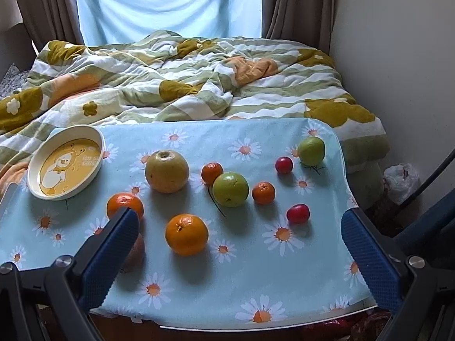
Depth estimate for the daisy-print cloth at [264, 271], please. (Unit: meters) approx. 0.293 m
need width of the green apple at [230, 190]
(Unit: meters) approx. 0.054 m
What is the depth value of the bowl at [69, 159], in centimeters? approx. 42.3 cm
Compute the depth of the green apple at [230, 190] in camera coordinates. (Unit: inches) approx. 13.5 in
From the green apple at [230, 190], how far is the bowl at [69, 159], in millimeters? approx. 361 mm
